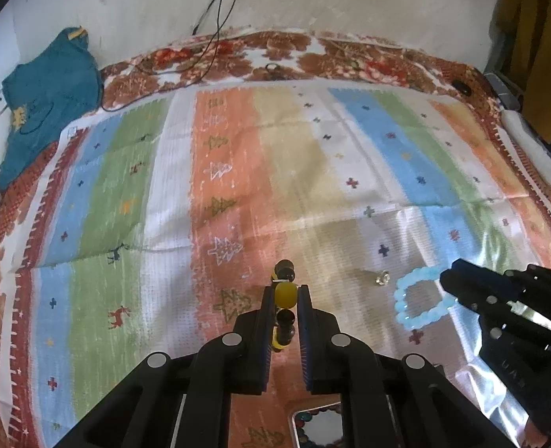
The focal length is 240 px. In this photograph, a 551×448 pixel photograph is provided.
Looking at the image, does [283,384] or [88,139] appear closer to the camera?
[283,384]

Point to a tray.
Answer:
(298, 439)

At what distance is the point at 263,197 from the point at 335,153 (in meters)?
0.151

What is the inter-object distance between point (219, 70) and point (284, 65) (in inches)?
7.14

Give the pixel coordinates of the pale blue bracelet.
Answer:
(423,300)

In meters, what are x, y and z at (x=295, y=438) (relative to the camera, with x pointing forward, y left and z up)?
(0.124, -0.013, -0.155)

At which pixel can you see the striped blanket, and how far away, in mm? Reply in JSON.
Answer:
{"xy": [163, 195], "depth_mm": 321}

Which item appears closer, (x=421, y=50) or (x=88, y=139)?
(x=88, y=139)

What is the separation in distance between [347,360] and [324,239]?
9.15 inches

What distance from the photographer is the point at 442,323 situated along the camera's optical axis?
0.222m

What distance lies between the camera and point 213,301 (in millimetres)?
246

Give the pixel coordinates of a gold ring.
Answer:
(382, 277)

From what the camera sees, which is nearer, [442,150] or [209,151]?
[209,151]

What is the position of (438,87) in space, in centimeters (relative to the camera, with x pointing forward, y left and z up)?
(62.0, -57.2, 49.9)

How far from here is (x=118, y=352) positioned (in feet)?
0.652

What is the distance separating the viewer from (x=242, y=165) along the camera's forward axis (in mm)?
359

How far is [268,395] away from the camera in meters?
0.192

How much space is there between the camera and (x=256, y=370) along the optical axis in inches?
2.51

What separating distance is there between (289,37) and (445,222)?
0.733 meters

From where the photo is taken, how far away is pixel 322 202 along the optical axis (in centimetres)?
32.0

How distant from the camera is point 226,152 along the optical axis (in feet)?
1.227
